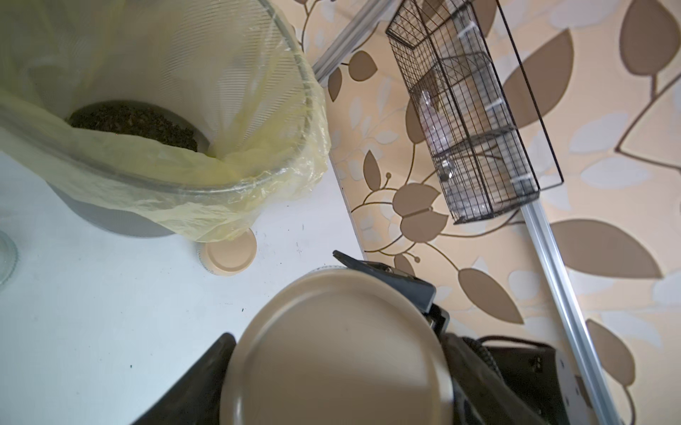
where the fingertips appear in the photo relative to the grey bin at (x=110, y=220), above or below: Below.
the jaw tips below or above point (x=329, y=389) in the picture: Above.
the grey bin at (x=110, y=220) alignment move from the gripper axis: 331 millimetres to the left, 78 millimetres down.
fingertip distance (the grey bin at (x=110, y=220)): 416 millimetres.
